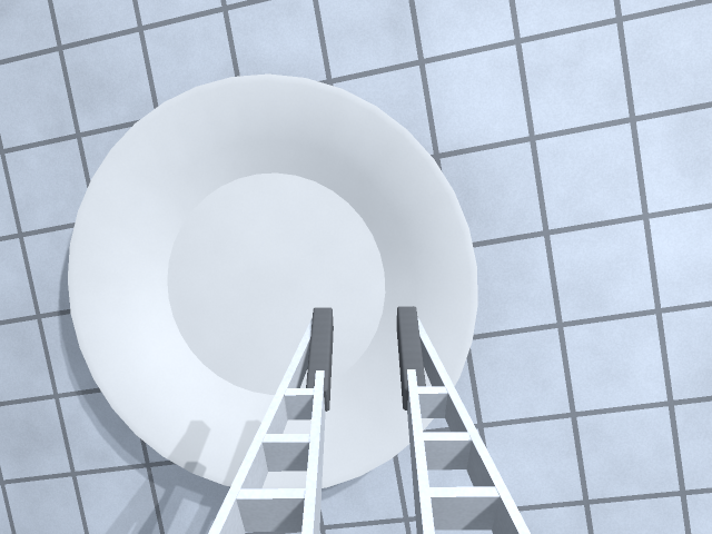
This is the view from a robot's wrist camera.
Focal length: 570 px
How far is the plate near (250, 263) from where the picture was taken?

250 mm

Measure the straight-line distance from the point at (506, 320) to the plate near (250, 263).

114 mm

From where this photo was taken, how far away is the point at (506, 320)?

242 mm

